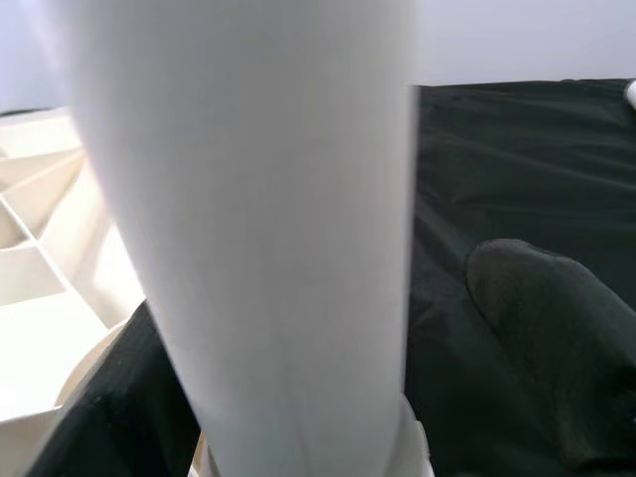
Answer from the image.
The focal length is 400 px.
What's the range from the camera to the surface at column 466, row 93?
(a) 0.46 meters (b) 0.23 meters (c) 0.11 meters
(a)
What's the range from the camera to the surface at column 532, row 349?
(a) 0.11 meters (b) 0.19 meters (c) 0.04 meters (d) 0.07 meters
(d)
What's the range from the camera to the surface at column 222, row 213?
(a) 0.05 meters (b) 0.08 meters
(a)
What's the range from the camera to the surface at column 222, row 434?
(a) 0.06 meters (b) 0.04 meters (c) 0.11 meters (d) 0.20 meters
(a)
